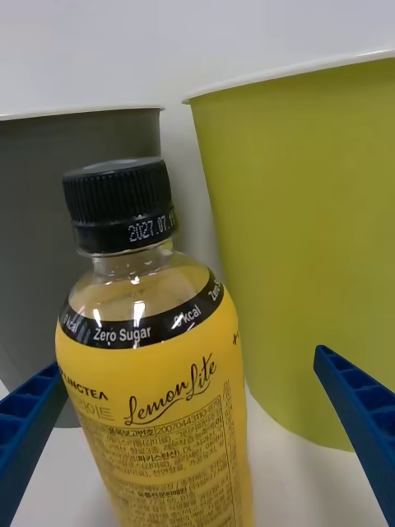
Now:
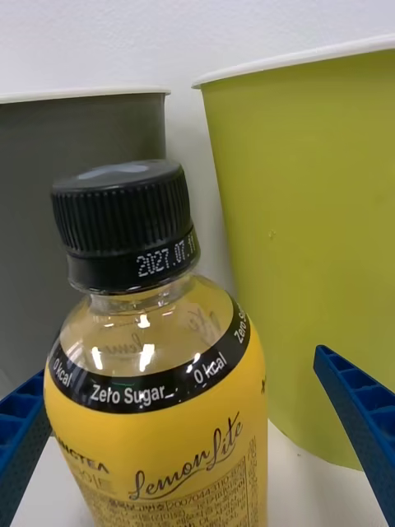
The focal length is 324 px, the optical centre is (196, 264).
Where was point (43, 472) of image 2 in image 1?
[49, 459]
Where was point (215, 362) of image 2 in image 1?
[191, 312]
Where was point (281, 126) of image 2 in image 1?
[253, 131]
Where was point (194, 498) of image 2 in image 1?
[177, 425]
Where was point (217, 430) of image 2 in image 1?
[193, 365]
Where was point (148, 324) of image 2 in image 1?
[138, 281]
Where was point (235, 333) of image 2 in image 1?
[209, 293]
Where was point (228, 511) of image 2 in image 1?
[207, 444]
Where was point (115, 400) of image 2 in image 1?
[112, 339]
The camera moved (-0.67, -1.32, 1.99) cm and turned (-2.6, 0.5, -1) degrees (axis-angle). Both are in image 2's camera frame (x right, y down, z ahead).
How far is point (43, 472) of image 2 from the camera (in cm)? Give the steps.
Match in image 1: (49, 459)
Lens distortion: small
Corrected for the turn = (49, 459) rotated by (2.6, -0.5, 1) degrees = (46, 438)
Shift in y = 438 - 472 = -34 px
Pixels from centre = 438 - 264 = 174 px
Depth = (focal length × move down - pixels from centre × move ahead) / shift = (324 × (-1.32) - 174 × 1.99) / (-34) = (-427.68 - 346.26) / (-34) = -773.94 / (-34) = 22.8 cm
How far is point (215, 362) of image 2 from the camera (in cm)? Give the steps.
Match in image 1: (191, 312)
Lens distortion: small
Corrected for the turn = (191, 312) rotated by (2.6, -0.5, 1) degrees = (188, 297)
Shift in y = 297 - 362 = -65 px
Pixels from centre = 297 - 264 = 33 px
Depth = (focal length × move down - pixels from centre × move ahead) / shift = (324 × (-1.32) - 33 × 1.99) / (-65) = (-427.68 - 65.67) / (-65) = -493.35 / (-65) = 7.6 cm
